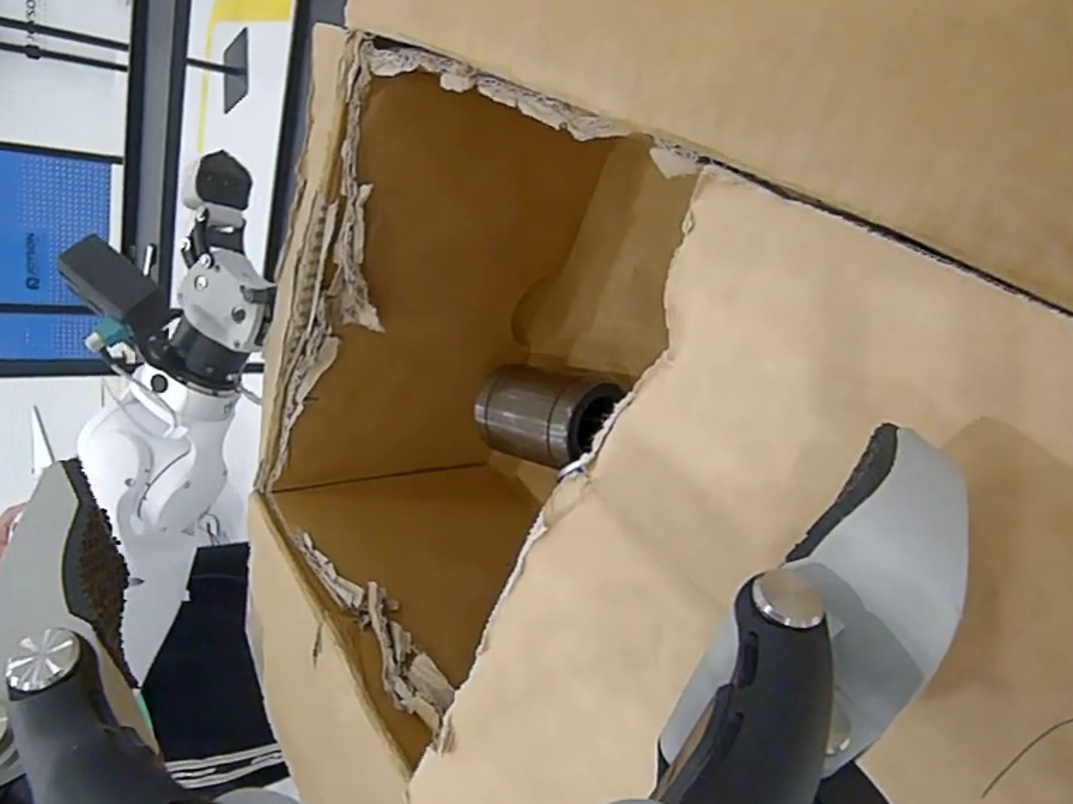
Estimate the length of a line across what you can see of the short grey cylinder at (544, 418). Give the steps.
Real size ≈ 4.9 cm
Edge pixels: (534, 462), (556, 374)
Size in the image = √((556 − 534)² + (462 − 374)²) = 91 px
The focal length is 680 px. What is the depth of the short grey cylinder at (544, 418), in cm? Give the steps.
Depth = focal length × real size / size in the image = 680 × 4.9 / 91 = 36.6 cm
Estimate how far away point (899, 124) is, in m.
0.113
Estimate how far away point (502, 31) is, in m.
0.189
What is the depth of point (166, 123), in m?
1.047
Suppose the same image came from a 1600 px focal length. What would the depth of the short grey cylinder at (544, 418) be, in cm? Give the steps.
Depth = focal length × real size / size in the image = 1600 × 4.9 / 91 = 86.2 cm
